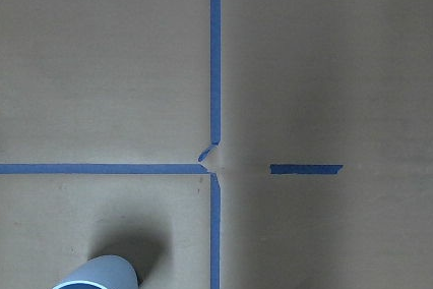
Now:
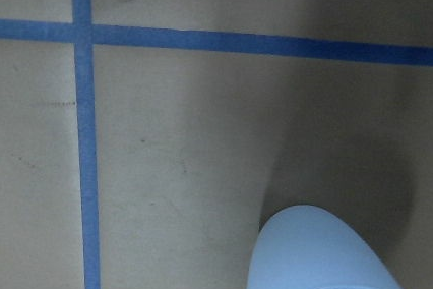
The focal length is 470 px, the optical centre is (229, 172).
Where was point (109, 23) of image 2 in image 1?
out of view
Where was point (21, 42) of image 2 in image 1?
out of view
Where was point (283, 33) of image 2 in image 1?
[84, 162]
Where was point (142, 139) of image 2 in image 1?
[15, 222]
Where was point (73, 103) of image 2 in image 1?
out of view
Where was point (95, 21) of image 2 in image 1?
out of view
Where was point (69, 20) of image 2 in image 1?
out of view
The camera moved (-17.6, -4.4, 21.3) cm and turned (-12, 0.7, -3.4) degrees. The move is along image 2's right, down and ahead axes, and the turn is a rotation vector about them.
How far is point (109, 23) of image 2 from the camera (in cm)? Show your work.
In image 1: out of view, so can't triangulate
Depth by eye ≈ 24.5 cm
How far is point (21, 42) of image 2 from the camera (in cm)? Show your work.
In image 1: out of view, so can't triangulate
Depth by eye ≈ 24.8 cm
